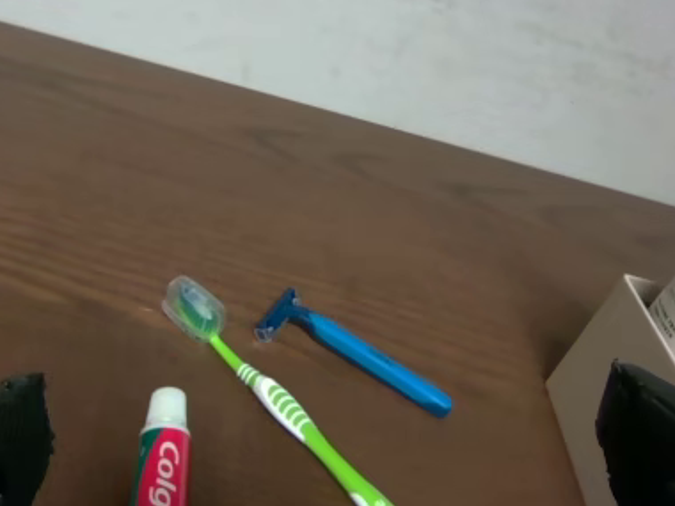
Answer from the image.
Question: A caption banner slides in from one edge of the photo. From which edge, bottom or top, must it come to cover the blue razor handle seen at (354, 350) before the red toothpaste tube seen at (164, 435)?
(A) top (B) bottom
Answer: A

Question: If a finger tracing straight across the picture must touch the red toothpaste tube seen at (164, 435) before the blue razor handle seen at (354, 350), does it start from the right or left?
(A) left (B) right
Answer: A

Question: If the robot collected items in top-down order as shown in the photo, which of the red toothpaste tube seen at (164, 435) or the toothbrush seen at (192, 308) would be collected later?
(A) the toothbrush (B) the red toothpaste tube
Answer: B

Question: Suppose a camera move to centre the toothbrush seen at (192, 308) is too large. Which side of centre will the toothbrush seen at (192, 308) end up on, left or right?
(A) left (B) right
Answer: B

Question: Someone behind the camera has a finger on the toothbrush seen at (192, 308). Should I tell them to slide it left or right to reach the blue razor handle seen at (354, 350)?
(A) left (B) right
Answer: B

